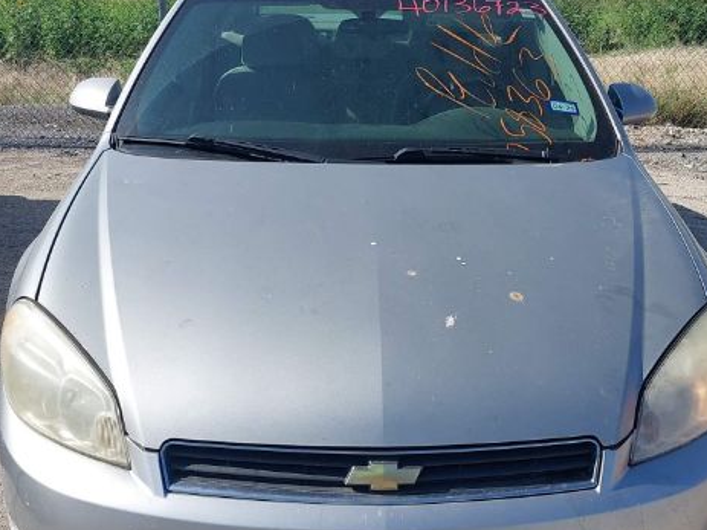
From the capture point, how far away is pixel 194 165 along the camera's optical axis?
3181 mm

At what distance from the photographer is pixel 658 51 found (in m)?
14.6

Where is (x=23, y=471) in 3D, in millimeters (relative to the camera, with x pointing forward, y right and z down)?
(2331, -731, 457)

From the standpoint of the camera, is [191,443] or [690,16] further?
[690,16]

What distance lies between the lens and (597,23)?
55.0 feet

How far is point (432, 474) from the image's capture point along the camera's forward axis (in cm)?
214

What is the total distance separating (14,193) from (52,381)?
4847 mm

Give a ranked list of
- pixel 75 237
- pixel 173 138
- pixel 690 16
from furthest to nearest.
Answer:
pixel 690 16 > pixel 173 138 > pixel 75 237

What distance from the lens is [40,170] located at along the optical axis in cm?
764

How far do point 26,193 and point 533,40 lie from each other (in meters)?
4.16

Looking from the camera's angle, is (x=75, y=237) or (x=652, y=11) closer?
(x=75, y=237)

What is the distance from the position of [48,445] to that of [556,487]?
1118 millimetres

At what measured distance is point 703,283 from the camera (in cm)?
269

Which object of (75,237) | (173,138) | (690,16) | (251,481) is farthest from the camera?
(690,16)

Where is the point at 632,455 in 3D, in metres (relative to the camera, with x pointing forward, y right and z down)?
(2.23, 0.61, 0.41)

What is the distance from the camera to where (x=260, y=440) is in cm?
214

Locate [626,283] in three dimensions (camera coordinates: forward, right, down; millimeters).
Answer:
(2591, 690, 46)

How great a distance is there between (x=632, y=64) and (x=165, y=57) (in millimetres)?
9946

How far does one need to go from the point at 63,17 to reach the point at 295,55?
10.3m

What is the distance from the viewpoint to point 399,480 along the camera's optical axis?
2.12 m

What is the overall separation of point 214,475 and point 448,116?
5.70ft

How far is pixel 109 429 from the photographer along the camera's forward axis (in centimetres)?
226

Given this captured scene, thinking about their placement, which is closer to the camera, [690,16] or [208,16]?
[208,16]
